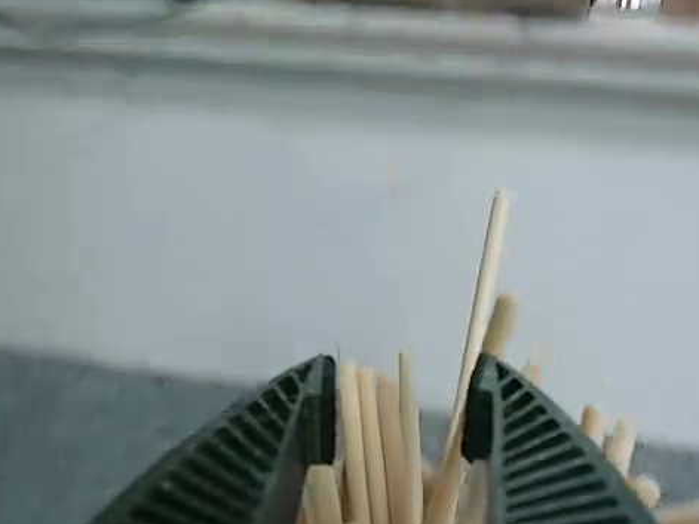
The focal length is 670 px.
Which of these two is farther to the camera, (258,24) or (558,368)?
(558,368)

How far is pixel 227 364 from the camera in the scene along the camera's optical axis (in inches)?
19.80

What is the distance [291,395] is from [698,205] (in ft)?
1.10

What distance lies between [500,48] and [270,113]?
151mm

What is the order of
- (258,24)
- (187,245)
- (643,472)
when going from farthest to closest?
(187,245) → (643,472) → (258,24)

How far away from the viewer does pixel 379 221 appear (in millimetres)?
431

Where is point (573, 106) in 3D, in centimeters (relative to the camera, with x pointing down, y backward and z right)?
(-8.7, -36.8, 12.5)

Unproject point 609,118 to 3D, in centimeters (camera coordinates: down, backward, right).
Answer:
(-8.0, -36.6, 14.5)

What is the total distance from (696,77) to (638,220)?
0.303 ft

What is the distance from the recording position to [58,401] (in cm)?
47.5

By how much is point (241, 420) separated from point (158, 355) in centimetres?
42.7

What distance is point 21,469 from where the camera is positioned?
0.41 metres

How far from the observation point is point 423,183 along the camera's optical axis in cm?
41.2

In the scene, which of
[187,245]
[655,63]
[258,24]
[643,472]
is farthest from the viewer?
[187,245]

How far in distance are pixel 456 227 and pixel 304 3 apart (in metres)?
0.16

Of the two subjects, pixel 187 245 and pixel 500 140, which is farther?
pixel 187 245

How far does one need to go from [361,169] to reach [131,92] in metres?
0.15

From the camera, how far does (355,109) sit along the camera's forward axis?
40.3 cm

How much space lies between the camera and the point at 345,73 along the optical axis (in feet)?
1.28

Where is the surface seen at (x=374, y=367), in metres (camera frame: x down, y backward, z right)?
(0.075, -0.475, 0.018)

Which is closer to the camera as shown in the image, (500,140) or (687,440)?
(500,140)

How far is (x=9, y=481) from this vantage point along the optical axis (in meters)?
0.40

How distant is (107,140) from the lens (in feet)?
1.48
